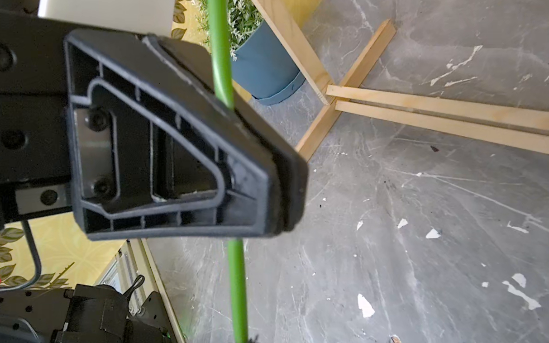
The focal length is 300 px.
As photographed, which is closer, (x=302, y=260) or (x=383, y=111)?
(x=302, y=260)

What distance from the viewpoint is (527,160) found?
0.29 meters

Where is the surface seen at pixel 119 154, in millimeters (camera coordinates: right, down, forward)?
(-50, -5, 93)

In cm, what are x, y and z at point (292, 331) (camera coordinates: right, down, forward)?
(1.8, 15.9, 32.3)

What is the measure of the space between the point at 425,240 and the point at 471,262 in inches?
1.50

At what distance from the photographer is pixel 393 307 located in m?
0.28

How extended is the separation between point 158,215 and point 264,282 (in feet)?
1.02

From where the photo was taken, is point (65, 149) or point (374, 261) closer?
point (65, 149)

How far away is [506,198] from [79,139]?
12.64 inches

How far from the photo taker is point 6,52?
8.3 cm

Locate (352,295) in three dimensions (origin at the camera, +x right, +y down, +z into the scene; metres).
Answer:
(0.075, 0.115, 0.309)

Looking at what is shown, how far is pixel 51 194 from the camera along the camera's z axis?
0.10 meters

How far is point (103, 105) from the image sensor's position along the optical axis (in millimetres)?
89

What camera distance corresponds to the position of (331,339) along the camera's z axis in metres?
0.30

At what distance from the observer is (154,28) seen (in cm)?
11.3

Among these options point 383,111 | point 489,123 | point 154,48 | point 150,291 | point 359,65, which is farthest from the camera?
point 150,291

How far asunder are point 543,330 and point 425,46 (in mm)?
325

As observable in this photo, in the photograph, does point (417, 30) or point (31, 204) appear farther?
point (417, 30)

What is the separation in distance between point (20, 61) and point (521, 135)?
344 millimetres

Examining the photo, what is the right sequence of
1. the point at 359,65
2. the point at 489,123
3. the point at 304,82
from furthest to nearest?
the point at 304,82 → the point at 359,65 → the point at 489,123

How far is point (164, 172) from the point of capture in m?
0.10

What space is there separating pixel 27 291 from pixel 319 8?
26.44 inches

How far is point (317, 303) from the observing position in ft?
1.06
